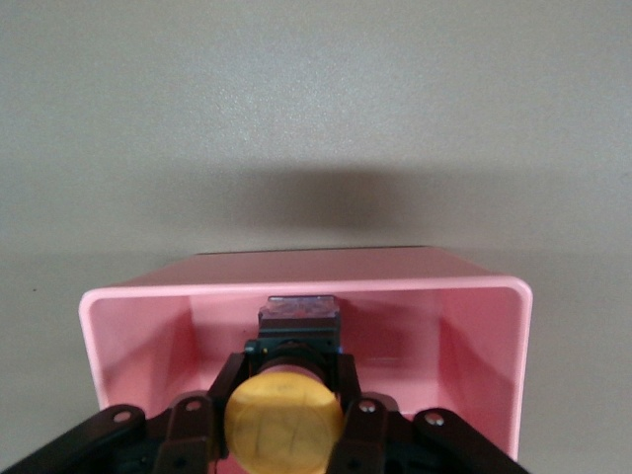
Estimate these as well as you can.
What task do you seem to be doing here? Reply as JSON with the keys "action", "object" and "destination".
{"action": "place", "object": "round yellow-topped item", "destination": "pink box"}
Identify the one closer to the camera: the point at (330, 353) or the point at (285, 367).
The point at (285, 367)
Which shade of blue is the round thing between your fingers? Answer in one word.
Yellow
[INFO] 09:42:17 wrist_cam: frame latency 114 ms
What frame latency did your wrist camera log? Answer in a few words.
114 ms
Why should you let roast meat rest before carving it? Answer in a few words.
So it keeps its juices
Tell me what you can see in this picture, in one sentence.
A black gripper with a round yellow-topped item between its fingers is over an open pink box on a plain grey surface.
